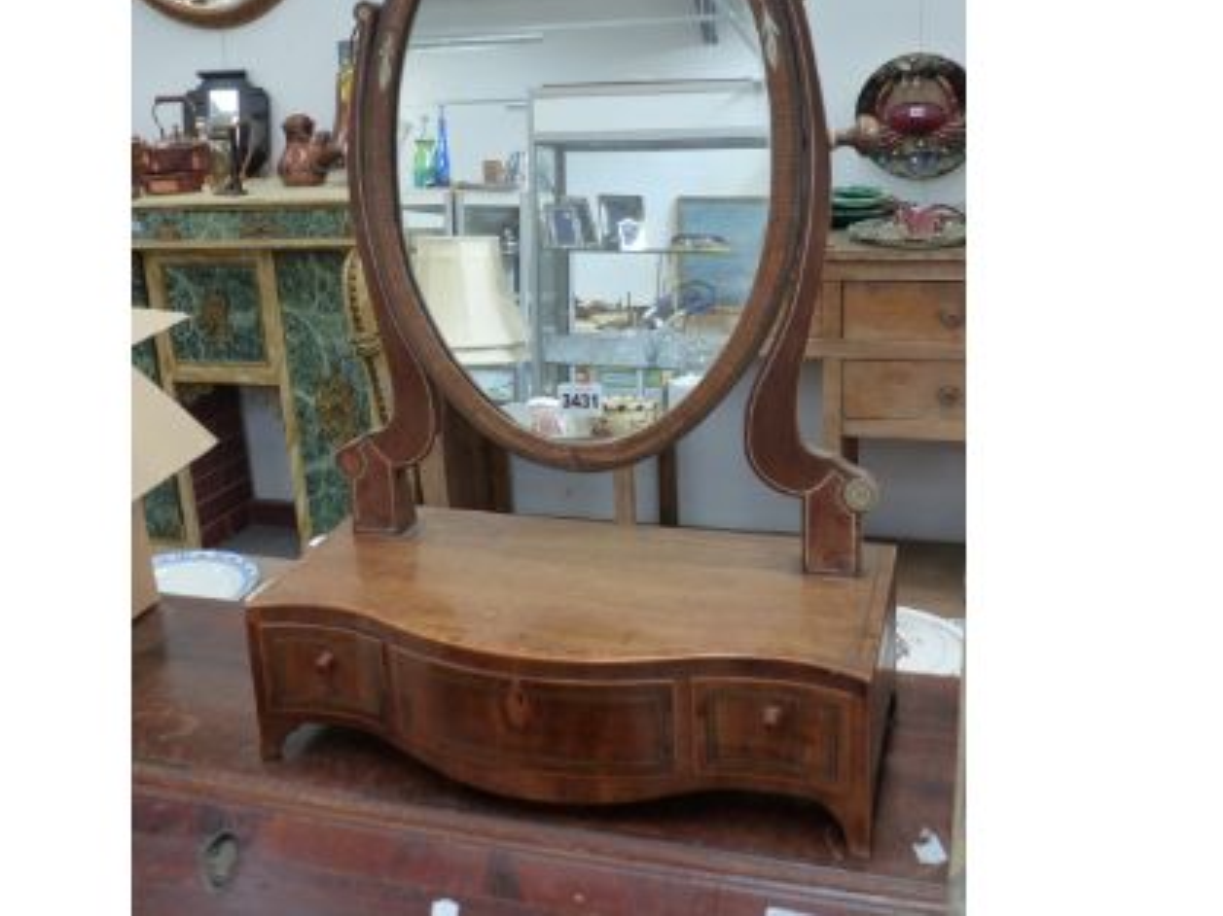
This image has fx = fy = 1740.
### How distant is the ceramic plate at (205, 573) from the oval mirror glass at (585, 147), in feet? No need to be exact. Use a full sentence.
The estimated distance from the ceramic plate at (205, 573) to the oval mirror glass at (585, 147) is 2 feet.

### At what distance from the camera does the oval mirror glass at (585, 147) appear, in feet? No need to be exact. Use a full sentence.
The distance from the camera to the oval mirror glass at (585, 147) is 4 feet.

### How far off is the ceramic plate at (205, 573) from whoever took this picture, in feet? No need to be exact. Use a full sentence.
The camera sees the ceramic plate at (205, 573) at a depth of 5 feet.

